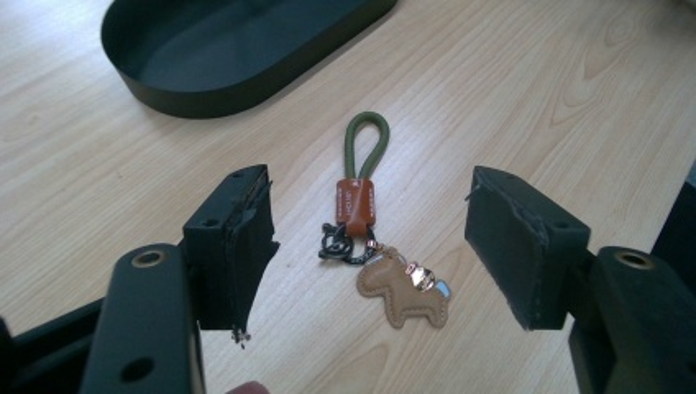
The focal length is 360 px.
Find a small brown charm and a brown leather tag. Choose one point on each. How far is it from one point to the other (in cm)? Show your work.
Small brown charm: pixel (393, 278), depth ≈ 21.9 cm
Brown leather tag: pixel (357, 215), depth ≈ 23.0 cm
Difference across the image ≈ 4.4 cm
Depth difference = 23.0 − 21.9 = 1.1 cm
Total distance = √(difference across the image² + depth difference²) = √(4.4² + 1.1²) = 4.5 cm
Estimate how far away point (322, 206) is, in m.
0.246
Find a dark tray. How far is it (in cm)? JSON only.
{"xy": [204, 54], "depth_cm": 30.7}
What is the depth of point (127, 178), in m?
0.250
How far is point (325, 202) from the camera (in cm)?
24.7
